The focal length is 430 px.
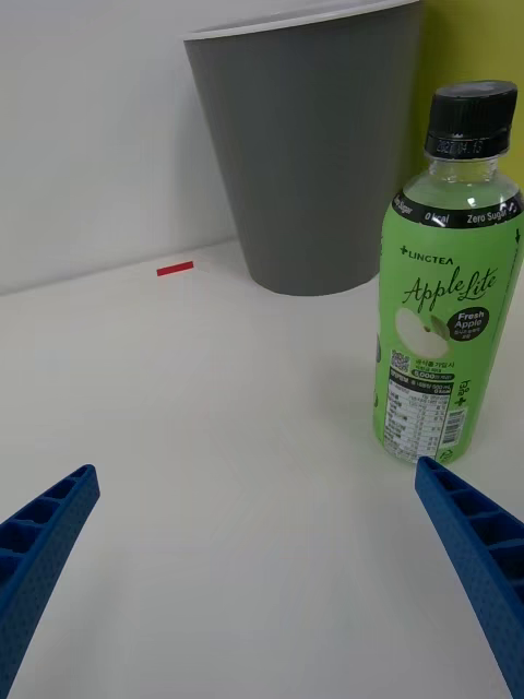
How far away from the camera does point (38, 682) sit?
201 mm

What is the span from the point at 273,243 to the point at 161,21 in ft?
0.801

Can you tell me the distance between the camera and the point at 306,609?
0.689 feet

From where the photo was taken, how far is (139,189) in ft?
1.641

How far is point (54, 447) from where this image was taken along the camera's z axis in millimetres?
326

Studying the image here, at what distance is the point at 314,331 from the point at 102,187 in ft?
0.995

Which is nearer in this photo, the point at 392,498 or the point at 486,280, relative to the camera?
the point at 486,280

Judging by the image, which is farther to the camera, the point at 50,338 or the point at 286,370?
the point at 50,338

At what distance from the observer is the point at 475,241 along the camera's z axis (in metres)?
0.170

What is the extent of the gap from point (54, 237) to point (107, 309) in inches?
4.90

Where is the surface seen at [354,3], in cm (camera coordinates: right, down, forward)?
(8.9, -33.0, 40.3)

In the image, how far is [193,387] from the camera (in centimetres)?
35.8

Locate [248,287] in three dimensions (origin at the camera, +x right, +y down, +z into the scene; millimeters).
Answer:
(-13, -70, 468)

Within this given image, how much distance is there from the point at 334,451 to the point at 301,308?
0.176 meters

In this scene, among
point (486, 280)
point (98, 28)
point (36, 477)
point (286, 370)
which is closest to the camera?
point (486, 280)

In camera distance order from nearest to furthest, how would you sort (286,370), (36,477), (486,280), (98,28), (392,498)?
1. (486,280)
2. (392,498)
3. (36,477)
4. (286,370)
5. (98,28)

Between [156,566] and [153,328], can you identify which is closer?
[156,566]

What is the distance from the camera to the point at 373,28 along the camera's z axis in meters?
0.283

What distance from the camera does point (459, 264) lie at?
0.579 feet

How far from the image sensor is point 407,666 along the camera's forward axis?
0.609 feet

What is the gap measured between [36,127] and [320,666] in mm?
520

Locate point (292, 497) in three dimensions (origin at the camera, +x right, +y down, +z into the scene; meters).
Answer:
(0.019, 0.089, 0.263)

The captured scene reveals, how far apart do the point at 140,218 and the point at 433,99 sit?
420 millimetres
